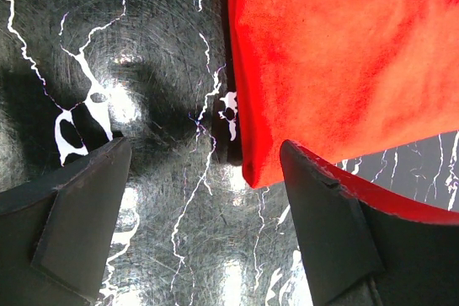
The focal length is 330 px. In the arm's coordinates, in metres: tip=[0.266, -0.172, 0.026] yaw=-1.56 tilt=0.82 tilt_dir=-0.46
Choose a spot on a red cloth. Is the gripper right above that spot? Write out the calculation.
Red cloth: pixel (353, 38)
Spot straight below the gripper: (187, 141)
Error right in the picture ≈ 0.095 m
Error up in the picture ≈ 0.054 m
Picture right, in the arm's axes = (cos(yaw), sin(yaw)) = (cos(-1.56), sin(-1.56)) = (0.011, -1.000)
Picture up, in the arm's axes = (-sin(yaw), cos(yaw)) = (1.000, 0.011)
Move = error right · picture right + error up · picture up = 0.095 · (0.011, -1.000) + 0.054 · (1.000, 0.011) = (0.055, -0.094) m
Goal = tip + move = (0.266, -0.172) + (0.055, -0.094) = (0.321, -0.266) m
Distance to move = √(0.055² + (-0.094)²) = 0.109 m
Lined up (within 0.02 m)? 0.109 ≥ 0.02, so no
